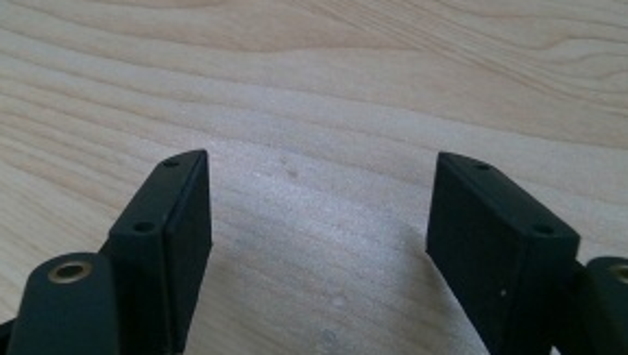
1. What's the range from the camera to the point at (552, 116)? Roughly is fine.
Roughly 13 centimeters from the viewpoint.
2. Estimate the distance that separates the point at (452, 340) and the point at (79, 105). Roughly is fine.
Somewhere around 12 centimeters.
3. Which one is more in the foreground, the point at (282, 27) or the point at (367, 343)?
Closer: the point at (367, 343)
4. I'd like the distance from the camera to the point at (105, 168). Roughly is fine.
The depth is 12 centimeters.
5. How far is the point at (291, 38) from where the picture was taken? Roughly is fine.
Estimated at 15 centimeters.
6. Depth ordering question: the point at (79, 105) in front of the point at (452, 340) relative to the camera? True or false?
False.
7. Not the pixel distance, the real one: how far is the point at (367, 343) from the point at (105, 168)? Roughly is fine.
My estimate is 8 centimeters.
